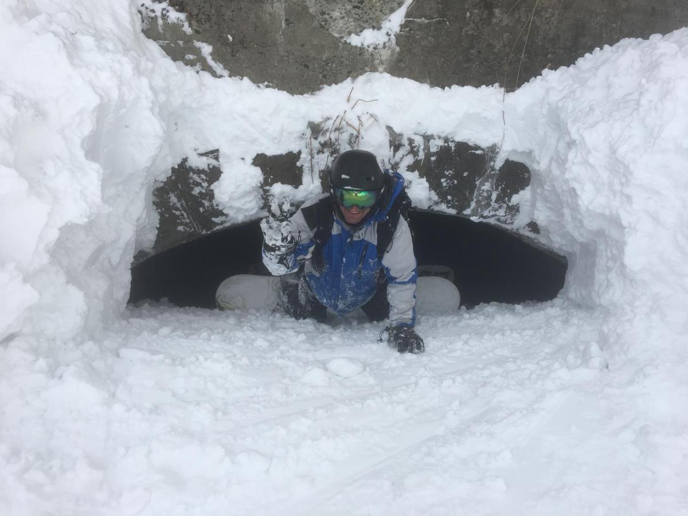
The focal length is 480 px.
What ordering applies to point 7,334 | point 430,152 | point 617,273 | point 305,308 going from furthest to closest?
point 305,308, point 430,152, point 617,273, point 7,334

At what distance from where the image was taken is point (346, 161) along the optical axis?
3074mm

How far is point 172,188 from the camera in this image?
350 centimetres

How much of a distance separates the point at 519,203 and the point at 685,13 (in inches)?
65.6

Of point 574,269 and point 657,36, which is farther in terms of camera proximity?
point 574,269

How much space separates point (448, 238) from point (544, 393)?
12.5 ft

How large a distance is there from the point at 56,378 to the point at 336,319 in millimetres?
2477

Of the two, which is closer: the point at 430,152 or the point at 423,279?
the point at 430,152

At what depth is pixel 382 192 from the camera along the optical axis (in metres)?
3.21

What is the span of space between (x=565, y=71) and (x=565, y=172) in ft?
2.58

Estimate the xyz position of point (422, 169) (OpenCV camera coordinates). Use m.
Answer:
(0.60, -0.68, 3.68)

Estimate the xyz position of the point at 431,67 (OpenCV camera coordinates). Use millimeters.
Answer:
(629, -1372, 3447)

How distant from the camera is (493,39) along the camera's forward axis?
336 centimetres

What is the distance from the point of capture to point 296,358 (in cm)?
315

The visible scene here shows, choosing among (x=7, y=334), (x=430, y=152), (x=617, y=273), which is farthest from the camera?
(x=430, y=152)

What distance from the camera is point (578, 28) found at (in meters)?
3.35

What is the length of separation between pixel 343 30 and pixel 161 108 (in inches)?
52.6

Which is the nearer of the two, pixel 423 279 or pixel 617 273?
pixel 617 273

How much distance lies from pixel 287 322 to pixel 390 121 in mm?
1751

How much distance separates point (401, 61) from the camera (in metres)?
3.42

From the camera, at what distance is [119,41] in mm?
2959

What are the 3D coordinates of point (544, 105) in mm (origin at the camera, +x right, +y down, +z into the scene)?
(1443, -1093, 3439)

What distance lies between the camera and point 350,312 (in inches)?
173
